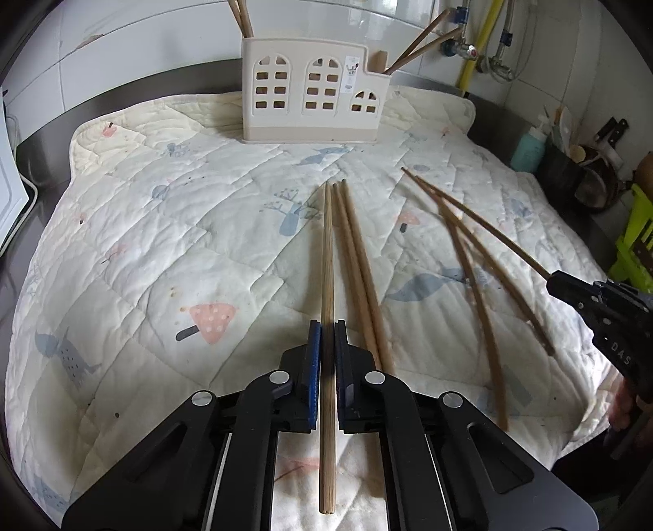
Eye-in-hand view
Between the spot at pixel (335, 276) and the spot at pixel (481, 83), the one that comes first in depth is the spot at pixel (335, 276).
In this photo, of the spot at pixel (365, 441) and the spot at pixel (354, 130), the one closer to the camera is the spot at pixel (365, 441).
The camera depth at the spot at pixel (307, 407) is 6.9 cm.
